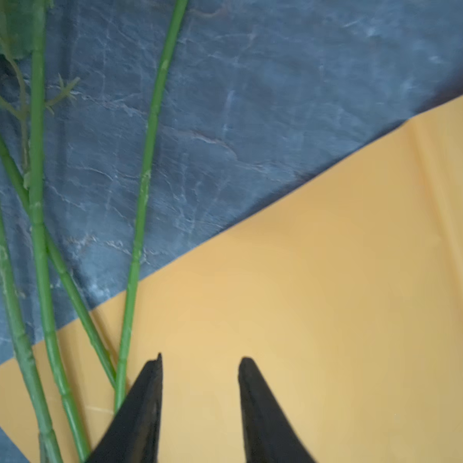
the orange wrapping sheet seen at <384, 290> distance to camera - 0.167 metres.
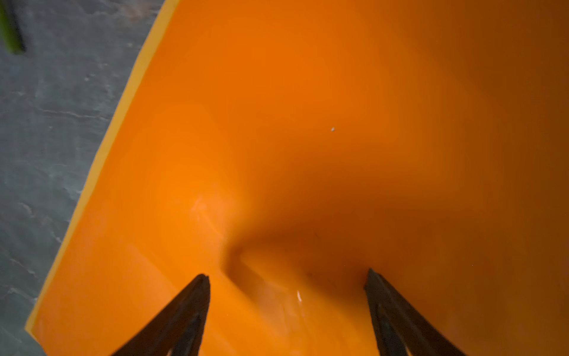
the orange wrapping sheet seen at <327, 140> distance to camera - 0.090 metres.
